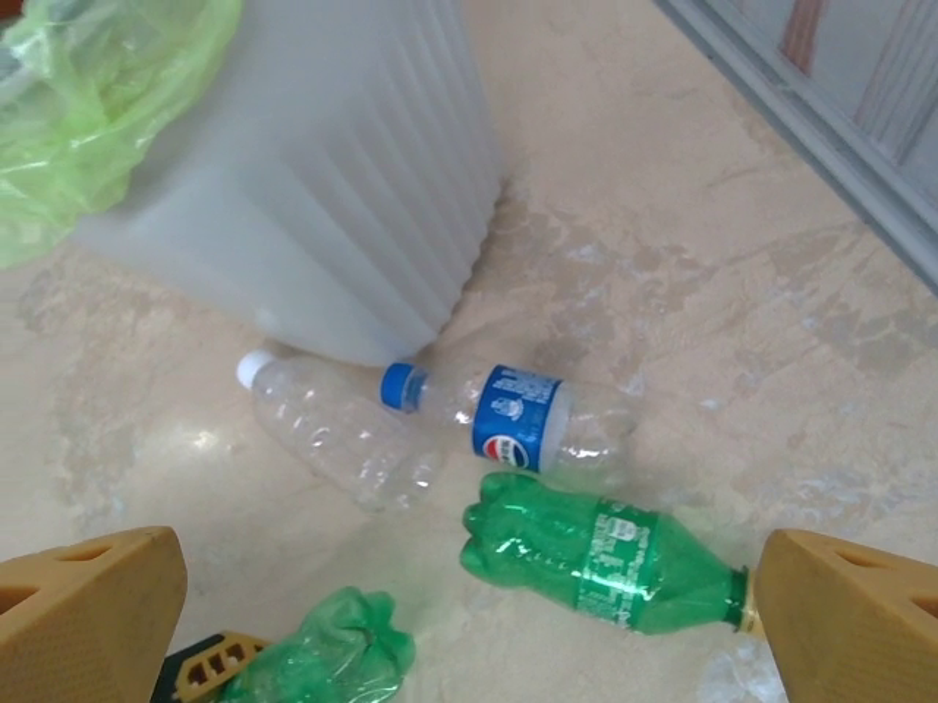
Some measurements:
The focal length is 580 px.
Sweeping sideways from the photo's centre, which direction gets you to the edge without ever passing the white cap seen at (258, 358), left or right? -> Right.
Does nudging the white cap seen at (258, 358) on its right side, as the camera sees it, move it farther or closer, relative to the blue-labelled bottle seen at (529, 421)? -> Farther.
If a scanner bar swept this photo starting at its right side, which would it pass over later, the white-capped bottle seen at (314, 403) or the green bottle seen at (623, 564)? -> The white-capped bottle.
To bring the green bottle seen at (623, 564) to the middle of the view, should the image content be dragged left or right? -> Left.
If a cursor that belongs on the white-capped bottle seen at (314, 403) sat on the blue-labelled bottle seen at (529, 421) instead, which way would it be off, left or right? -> Right.
